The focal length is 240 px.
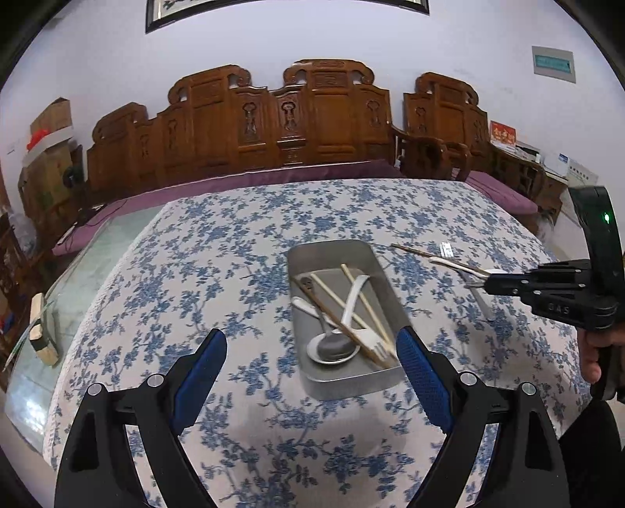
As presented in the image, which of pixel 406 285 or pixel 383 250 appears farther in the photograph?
pixel 383 250

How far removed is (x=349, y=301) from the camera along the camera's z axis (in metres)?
0.301

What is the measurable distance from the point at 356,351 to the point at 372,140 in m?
1.319

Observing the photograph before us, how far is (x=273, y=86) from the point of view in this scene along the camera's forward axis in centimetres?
108.5

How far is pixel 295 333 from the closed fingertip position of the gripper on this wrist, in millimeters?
170

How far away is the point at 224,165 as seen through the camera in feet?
3.991

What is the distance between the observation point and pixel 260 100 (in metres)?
1.091

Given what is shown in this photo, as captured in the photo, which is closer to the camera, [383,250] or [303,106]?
[383,250]

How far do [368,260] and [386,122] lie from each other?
1236mm

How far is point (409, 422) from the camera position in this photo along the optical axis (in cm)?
19.2

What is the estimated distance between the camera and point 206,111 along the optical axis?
42.38 inches

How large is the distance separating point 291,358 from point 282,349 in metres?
0.016

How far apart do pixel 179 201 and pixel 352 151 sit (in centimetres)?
98.4

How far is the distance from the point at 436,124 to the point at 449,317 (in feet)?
4.752

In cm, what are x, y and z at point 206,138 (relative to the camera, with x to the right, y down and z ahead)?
(-60.5, -73.3, 114.4)

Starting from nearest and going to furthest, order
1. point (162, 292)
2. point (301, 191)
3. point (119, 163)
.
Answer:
point (162, 292)
point (301, 191)
point (119, 163)

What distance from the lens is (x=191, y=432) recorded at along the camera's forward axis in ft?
0.609

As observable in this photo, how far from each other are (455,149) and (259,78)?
1.107 metres

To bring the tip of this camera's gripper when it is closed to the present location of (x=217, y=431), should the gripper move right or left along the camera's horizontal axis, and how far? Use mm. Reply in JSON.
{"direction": "left", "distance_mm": 97}

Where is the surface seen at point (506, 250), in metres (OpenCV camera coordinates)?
(0.436, -0.034, 0.409)

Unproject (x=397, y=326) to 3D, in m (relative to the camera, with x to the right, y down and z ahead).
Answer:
(0.100, 0.071, 0.265)

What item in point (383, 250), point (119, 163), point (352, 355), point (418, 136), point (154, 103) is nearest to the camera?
point (352, 355)

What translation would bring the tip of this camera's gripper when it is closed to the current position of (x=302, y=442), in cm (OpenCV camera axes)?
(-0.9, 13.6, 5.6)

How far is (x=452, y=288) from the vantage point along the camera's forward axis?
0.338 metres

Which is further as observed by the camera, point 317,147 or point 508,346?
point 317,147

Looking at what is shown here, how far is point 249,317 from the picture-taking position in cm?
31.4

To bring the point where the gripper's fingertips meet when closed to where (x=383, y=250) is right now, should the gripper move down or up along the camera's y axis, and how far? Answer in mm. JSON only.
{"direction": "up", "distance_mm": 62}
